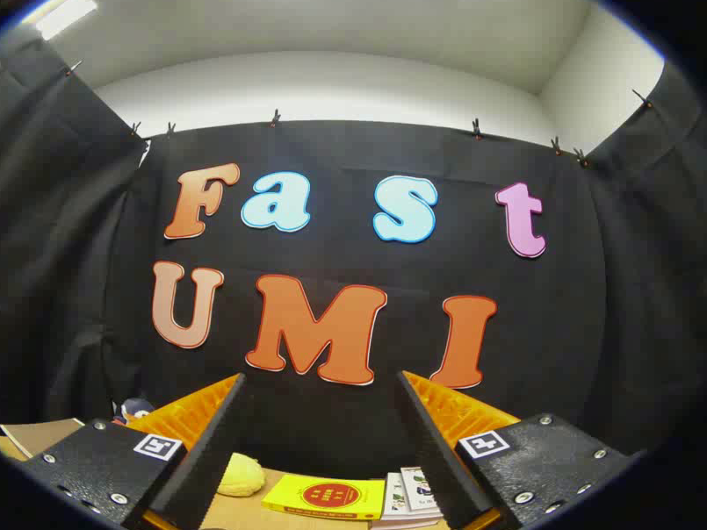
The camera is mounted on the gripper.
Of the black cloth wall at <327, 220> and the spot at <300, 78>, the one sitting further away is the spot at <300, 78>.
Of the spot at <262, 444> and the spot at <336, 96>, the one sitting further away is the spot at <336, 96>.
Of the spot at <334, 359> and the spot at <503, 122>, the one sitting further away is the spot at <503, 122>.
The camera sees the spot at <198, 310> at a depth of 31.4 inches.
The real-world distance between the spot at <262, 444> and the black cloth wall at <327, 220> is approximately 32.0 inches.
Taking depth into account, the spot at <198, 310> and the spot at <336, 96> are 56.6 inches apart.
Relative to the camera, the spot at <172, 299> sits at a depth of 32.2 inches.
